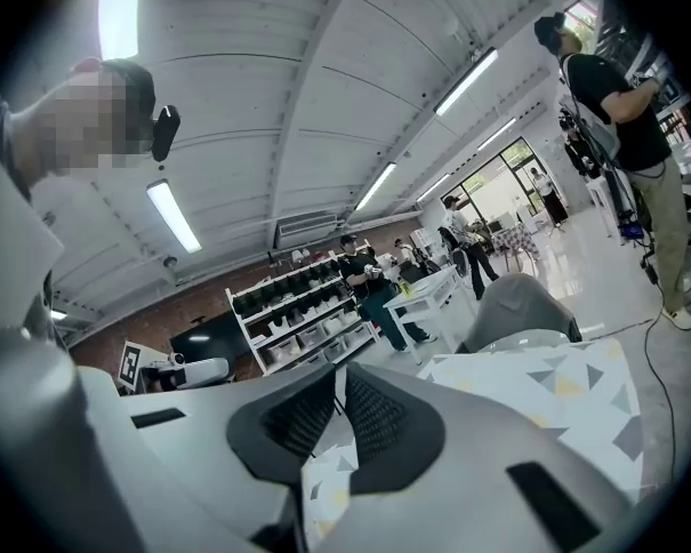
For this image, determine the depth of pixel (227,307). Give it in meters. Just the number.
2.81
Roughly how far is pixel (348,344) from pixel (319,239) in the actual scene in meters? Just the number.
2.48
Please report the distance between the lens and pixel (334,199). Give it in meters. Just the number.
3.43
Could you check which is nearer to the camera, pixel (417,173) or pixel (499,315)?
pixel (499,315)
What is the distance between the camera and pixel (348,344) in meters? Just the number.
2.99
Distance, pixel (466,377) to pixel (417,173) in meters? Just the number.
4.71
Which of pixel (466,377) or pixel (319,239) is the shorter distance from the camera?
pixel (466,377)
